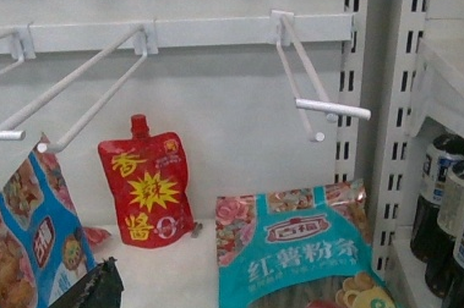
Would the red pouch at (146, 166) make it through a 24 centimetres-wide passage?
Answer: Yes
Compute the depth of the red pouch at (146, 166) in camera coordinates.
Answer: Approximately 59.0 centimetres
